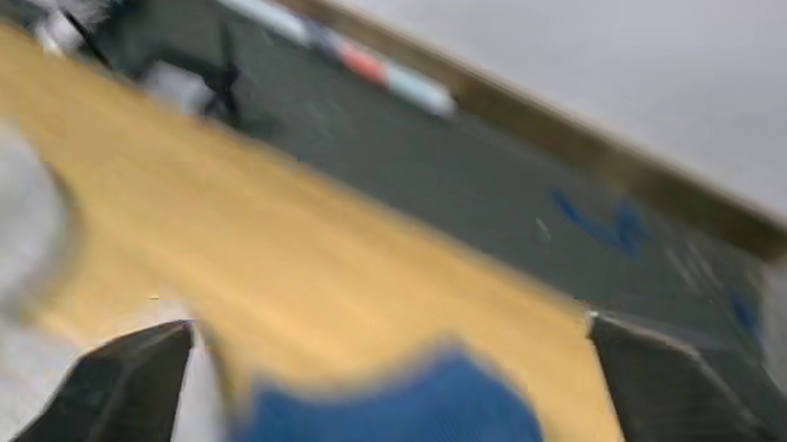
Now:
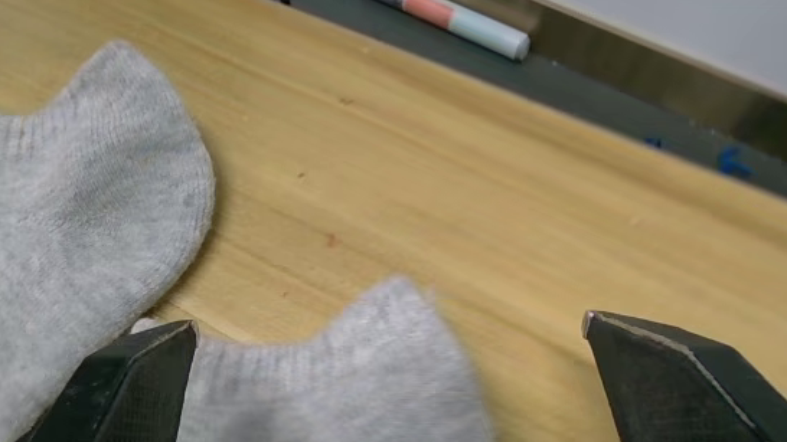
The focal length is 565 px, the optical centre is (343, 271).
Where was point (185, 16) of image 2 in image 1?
[78, 109]
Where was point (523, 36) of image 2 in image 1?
[450, 98]
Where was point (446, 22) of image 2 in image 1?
[383, 81]
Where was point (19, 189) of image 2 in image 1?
out of view
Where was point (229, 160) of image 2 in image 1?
[95, 223]
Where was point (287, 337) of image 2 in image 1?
hidden
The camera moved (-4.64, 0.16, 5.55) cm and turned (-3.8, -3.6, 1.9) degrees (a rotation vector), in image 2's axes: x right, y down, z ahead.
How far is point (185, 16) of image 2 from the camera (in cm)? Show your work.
Same point in image 1: (78, 109)
Lens distortion: small
Without the rotation = (78, 109) rotated by (3.8, 3.6, -1.9) degrees = (109, 81)
Parallax in x = 109 - 185 = -76 px
Pixels from centre = 109 - 343 = -234 px
Depth = (focal length * move right - pixels from centre * move ahead) / parallax = (565 * (-4.64) - (-234) * 5.55) / (-76) = (-2621.6 - (-1298.7)) / (-76) = -1322.9 / (-76) = 17.4 cm
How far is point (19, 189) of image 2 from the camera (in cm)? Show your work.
Same point in image 1: out of view, so can't triangulate
Estimated depth: about 14.2 cm
